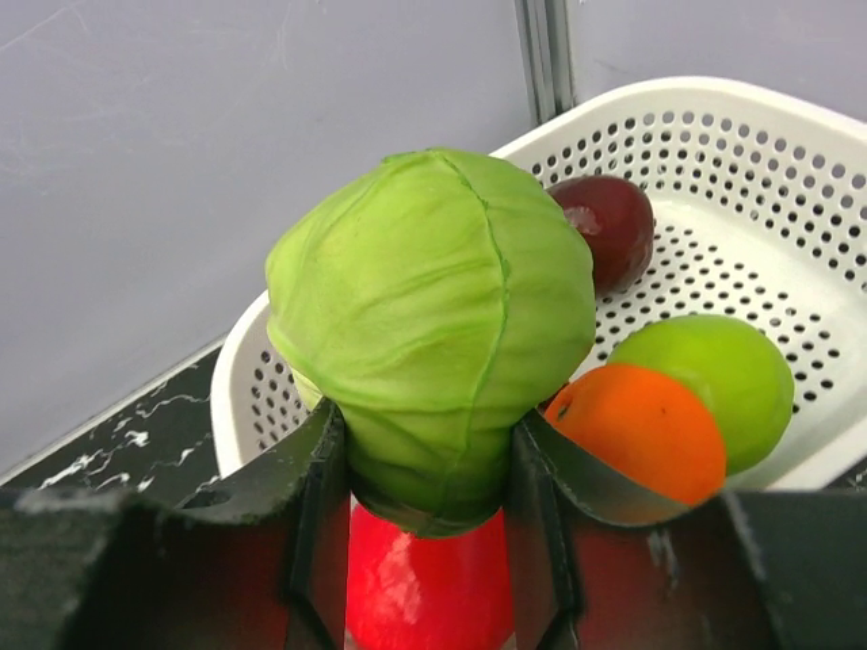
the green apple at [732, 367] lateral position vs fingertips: Right by 12.3 cm.
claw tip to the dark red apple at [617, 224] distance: 19.6 cm.
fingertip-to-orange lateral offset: Right by 7.0 cm.
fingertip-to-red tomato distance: 7.8 cm.
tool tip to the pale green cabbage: 5.0 cm.
